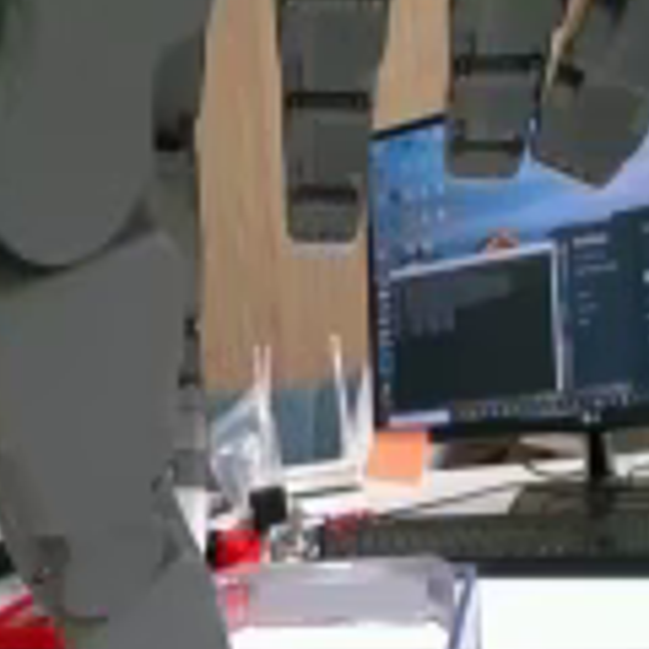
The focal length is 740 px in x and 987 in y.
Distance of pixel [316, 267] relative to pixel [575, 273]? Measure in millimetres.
About 1921 millimetres, straight-line.
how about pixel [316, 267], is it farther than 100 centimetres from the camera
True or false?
true
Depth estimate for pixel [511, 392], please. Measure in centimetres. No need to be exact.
Looks like 92 centimetres.
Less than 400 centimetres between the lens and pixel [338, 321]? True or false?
true
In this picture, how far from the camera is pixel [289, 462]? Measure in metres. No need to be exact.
The depth is 2.57 metres.
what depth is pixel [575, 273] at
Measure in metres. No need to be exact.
The depth is 0.91 metres.
